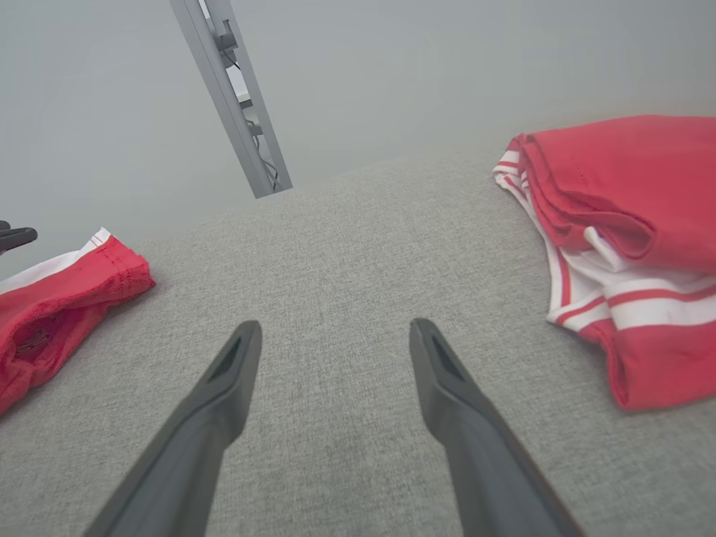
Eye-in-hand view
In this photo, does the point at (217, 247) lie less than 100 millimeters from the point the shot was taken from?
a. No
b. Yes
a.

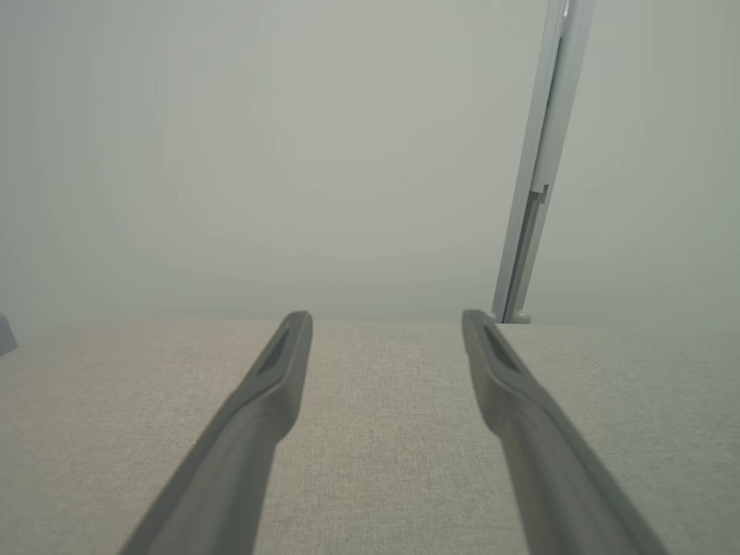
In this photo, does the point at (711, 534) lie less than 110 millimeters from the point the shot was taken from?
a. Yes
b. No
b.

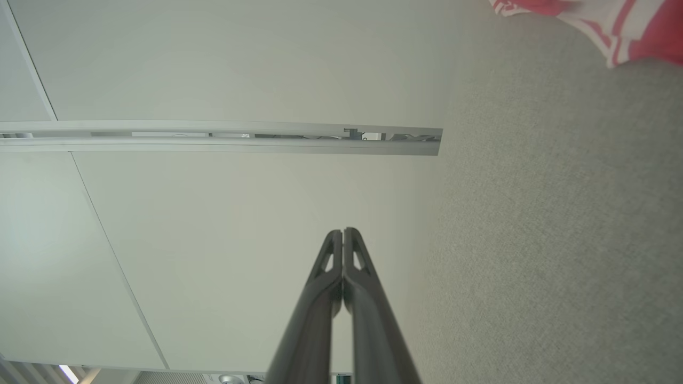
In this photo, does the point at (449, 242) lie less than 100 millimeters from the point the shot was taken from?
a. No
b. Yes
a.

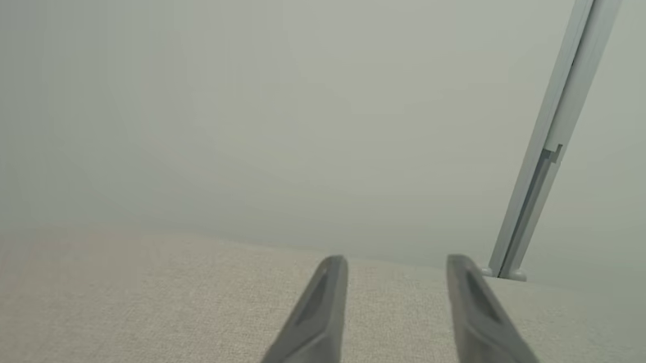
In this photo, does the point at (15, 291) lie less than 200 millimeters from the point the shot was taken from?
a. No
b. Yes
a.

